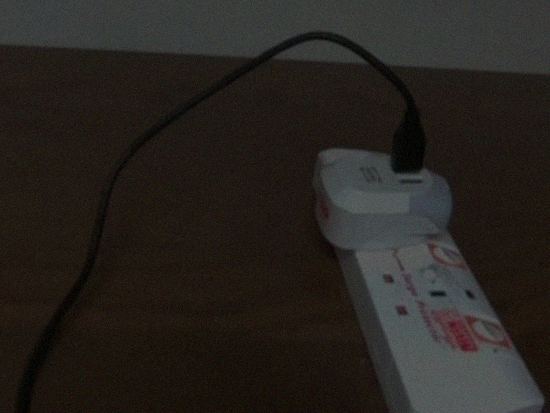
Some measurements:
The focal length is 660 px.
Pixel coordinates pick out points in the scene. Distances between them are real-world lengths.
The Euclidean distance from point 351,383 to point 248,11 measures 38.0 cm.
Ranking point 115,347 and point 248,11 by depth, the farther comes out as point 248,11.
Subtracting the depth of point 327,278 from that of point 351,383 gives -5.9 cm.
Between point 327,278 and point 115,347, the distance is 12.5 cm.
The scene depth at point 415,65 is 63.9 cm.
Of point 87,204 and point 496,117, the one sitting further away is point 496,117.
